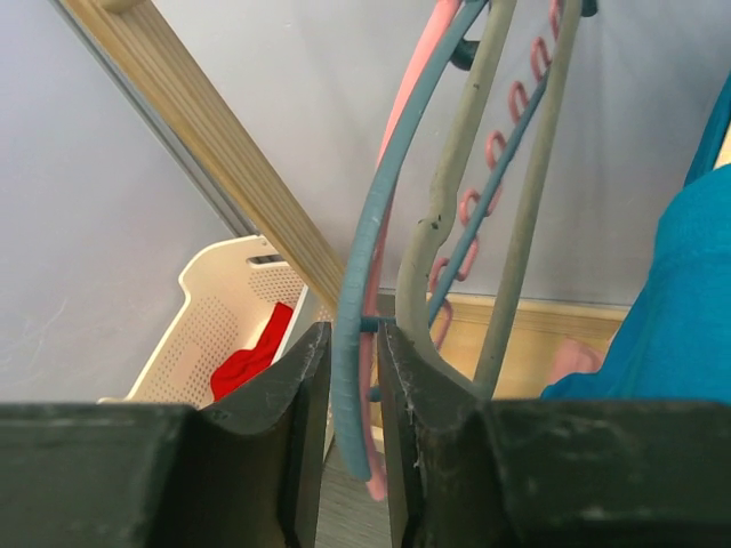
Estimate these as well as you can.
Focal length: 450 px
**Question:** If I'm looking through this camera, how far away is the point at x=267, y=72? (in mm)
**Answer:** Its depth is about 556 mm.

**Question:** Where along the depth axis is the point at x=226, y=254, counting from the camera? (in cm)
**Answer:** Around 75.8 cm.

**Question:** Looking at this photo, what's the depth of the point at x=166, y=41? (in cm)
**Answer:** About 31.4 cm from the camera.

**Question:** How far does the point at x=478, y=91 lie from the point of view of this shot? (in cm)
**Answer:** Around 18.1 cm.

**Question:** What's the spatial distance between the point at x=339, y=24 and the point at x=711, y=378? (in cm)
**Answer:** Looks like 48.6 cm.

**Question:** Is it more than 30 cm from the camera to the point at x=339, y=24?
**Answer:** yes

